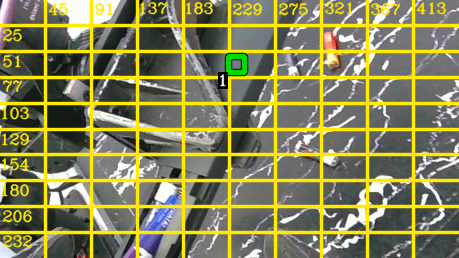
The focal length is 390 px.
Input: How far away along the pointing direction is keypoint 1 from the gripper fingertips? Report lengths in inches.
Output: 2.7 in
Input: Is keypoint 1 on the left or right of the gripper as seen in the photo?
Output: right
